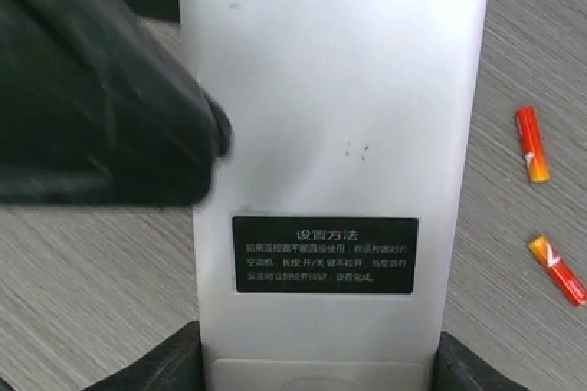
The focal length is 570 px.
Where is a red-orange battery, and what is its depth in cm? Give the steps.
Location: (525, 117)
Edges: (523, 108), (540, 181)
Apparent span = √((540 − 523)² + (181 − 108)²) = 75 px
Actual span ≈ 4.2 cm
Depth = focal length × actual span ÷ apparent span = 570 × 4.2 ÷ 75 = 31.9 cm
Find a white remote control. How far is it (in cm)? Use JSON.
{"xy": [331, 35], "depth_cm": 9.5}
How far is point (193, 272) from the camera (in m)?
0.317
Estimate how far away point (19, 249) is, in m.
0.321
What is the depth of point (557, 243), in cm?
31.1
